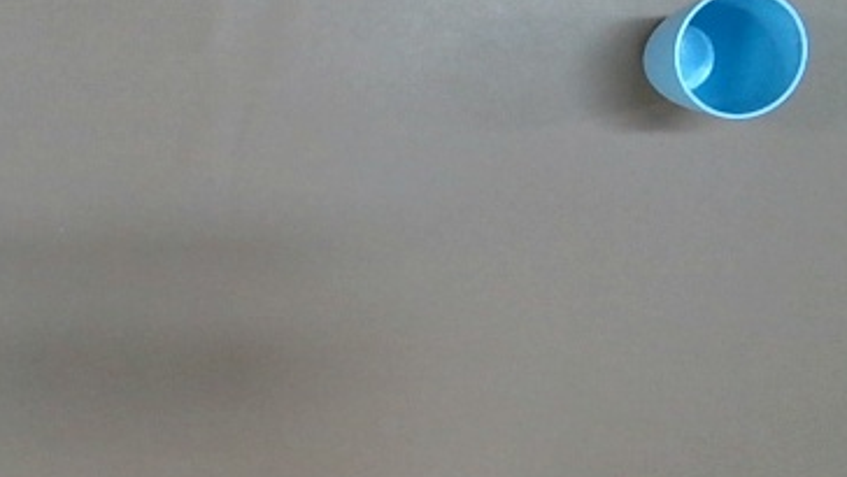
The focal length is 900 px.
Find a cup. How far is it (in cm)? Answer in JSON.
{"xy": [731, 52], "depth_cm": 61.7}
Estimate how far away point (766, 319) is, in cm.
66.3
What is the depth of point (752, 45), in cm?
60.0
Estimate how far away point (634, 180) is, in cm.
65.4
